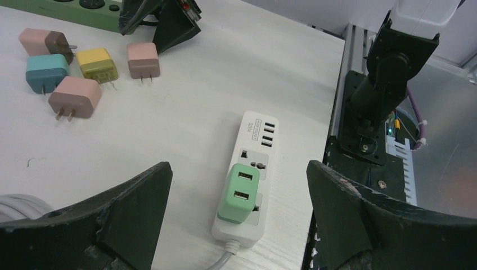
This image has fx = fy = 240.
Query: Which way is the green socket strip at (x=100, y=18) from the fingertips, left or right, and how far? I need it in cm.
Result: left: 22.5 cm
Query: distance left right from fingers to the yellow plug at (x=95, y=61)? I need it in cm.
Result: left: 19.3 cm
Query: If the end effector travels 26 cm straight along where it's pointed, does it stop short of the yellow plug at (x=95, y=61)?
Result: no
